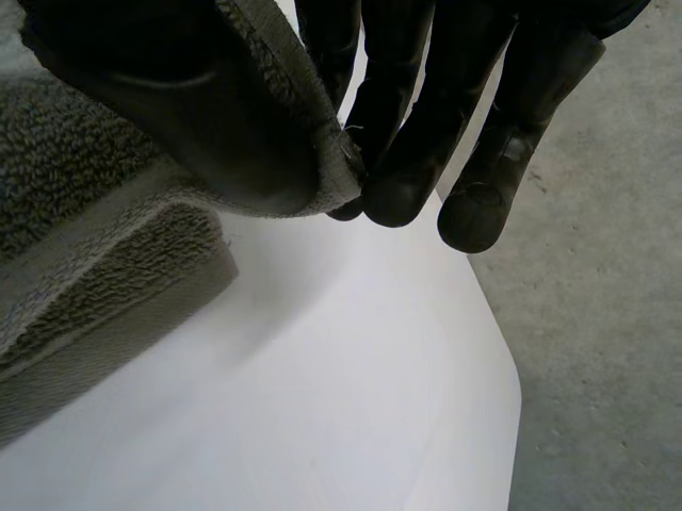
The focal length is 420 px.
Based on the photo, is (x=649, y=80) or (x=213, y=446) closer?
(x=213, y=446)

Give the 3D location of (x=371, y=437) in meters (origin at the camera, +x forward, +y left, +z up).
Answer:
(0.228, -0.019, -0.101)

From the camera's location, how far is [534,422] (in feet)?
1.816

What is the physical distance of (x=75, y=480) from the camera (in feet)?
0.376

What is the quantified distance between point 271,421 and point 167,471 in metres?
0.049

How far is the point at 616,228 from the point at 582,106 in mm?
134

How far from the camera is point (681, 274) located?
433 millimetres

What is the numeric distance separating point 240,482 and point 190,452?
0.024 meters

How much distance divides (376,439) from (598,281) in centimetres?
37.0

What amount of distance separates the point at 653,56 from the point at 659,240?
0.591 ft

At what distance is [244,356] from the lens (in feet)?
0.579

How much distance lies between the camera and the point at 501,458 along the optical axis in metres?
0.393

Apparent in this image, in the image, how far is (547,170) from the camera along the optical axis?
462 millimetres

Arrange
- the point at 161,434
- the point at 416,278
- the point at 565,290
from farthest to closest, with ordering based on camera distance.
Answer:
the point at 565,290, the point at 416,278, the point at 161,434

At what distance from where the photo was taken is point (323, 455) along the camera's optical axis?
19.3 cm

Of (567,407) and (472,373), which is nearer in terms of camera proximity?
(472,373)

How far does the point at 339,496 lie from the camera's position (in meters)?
0.192

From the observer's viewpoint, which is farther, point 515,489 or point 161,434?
point 515,489

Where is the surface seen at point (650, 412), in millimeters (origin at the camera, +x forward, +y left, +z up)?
(485, -365, -188)

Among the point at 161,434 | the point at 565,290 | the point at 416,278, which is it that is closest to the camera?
the point at 161,434

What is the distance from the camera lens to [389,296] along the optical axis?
0.306 meters

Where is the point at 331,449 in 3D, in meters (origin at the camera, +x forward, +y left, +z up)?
(0.198, 0.003, -0.094)

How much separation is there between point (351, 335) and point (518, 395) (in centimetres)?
35.9
